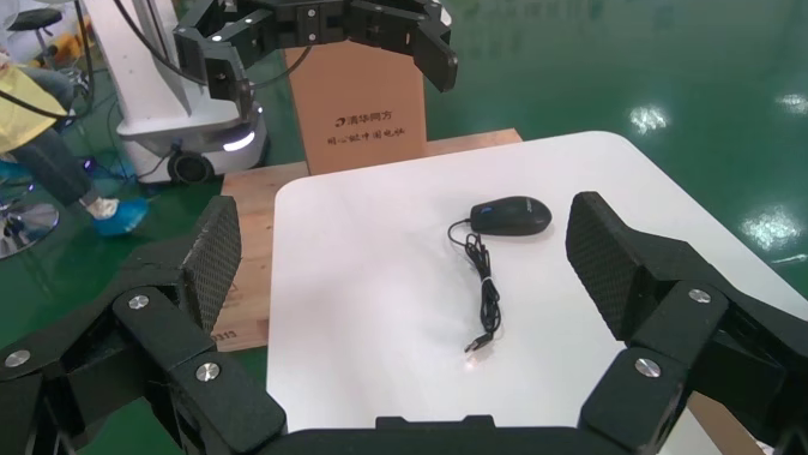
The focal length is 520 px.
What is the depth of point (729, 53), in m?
2.48
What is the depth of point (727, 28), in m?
2.71
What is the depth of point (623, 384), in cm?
7.6
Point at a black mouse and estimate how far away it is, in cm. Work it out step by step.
Location: (511, 213)
Edge pixels: (470, 216), (552, 216)
Apparent size = 552 − 470 = 82 px
Actual size ≈ 10.3 cm
Depth = focal length × actual size / apparent size = 520 × 10.3 / 82 = 65.3 cm
